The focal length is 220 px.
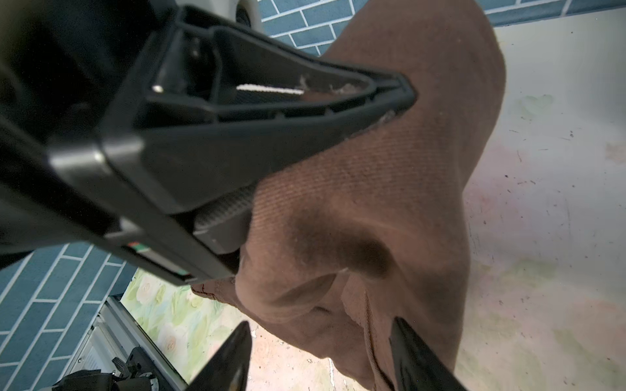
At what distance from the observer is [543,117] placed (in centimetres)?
29.1

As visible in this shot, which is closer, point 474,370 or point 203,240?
point 203,240

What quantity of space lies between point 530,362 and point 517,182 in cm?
18.6

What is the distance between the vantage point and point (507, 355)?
228 mm

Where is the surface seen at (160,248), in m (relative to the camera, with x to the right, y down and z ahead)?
(-0.049, 0.014, 0.069)

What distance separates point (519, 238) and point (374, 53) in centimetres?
29.1

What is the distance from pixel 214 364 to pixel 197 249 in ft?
0.111

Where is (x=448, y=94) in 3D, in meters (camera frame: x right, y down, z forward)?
(0.045, -0.034, 0.075)

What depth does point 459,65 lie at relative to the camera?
0.081 meters

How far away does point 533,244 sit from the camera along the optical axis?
0.250 m

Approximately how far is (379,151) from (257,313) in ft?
0.284

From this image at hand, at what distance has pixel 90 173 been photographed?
4.5 centimetres

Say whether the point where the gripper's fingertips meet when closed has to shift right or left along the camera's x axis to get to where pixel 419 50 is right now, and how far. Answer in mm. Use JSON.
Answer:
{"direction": "right", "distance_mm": 38}

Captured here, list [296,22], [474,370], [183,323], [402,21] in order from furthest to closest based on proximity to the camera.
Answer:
1. [296,22]
2. [183,323]
3. [474,370]
4. [402,21]

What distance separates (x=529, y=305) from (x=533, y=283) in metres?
0.022

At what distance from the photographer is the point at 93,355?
0.508 metres

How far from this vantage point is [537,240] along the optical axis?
0.819 feet

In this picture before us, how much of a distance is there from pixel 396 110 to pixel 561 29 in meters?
0.468

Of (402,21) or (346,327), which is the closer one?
(402,21)

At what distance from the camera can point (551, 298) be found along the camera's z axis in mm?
229

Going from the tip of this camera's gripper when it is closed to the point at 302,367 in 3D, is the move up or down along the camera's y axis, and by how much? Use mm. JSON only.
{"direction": "down", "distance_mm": 167}

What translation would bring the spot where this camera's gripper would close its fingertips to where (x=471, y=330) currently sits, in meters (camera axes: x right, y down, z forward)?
(0.174, 0.084, 0.152)

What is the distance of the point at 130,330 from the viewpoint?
0.488m

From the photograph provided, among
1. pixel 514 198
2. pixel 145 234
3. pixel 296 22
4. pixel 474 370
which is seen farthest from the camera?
pixel 296 22

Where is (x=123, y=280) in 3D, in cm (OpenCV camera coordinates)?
(-50.8, 19.1, 57.7)

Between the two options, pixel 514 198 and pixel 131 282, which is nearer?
pixel 514 198

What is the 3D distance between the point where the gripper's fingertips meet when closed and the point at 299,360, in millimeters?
274
